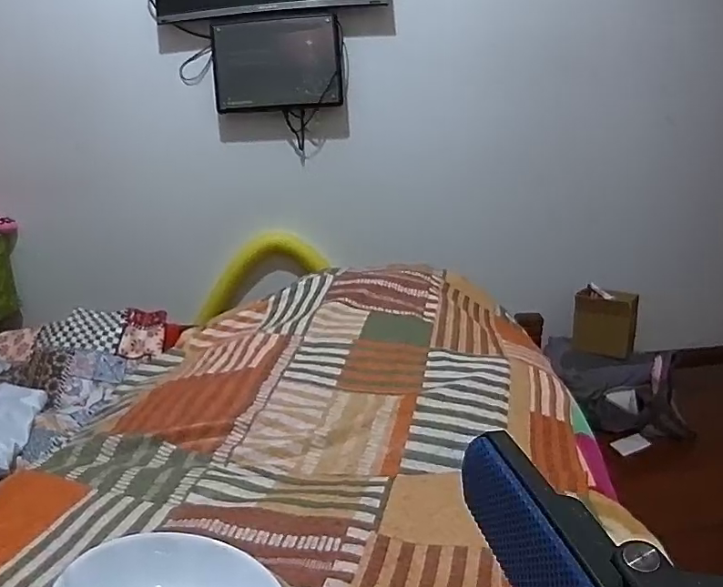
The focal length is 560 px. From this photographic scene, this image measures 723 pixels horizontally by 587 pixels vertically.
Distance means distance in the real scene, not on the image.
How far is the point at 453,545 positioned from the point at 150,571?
27.2cm

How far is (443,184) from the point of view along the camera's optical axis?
5.874 feet

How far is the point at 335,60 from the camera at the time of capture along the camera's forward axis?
1592 mm

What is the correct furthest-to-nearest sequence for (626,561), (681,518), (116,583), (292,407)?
1. (681,518)
2. (292,407)
3. (116,583)
4. (626,561)

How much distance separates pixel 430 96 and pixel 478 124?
179mm

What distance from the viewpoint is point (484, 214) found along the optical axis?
5.977 feet

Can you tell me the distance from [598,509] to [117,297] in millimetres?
1785

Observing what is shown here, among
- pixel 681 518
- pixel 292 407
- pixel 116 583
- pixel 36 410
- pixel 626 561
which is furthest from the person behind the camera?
pixel 681 518

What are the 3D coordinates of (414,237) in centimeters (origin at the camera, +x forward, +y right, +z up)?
(184.5, 17.8, 18.2)

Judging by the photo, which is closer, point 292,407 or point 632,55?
point 292,407

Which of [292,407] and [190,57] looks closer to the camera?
[292,407]

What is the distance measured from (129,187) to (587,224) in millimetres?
1580

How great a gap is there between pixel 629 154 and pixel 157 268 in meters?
1.701

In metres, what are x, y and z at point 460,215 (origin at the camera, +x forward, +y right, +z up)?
(1.821, 0.329, 0.251)

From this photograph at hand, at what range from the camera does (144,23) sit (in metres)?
1.595

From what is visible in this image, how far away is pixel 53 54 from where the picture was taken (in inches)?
63.21

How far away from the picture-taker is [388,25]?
1627 mm

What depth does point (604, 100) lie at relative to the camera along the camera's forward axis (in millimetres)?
1707

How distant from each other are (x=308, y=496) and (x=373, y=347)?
1.117ft

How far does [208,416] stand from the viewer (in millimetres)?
689

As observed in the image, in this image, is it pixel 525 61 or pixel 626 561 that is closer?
pixel 626 561

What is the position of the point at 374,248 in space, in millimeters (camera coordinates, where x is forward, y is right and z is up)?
(1854, 45, 145)

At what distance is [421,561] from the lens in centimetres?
45.3
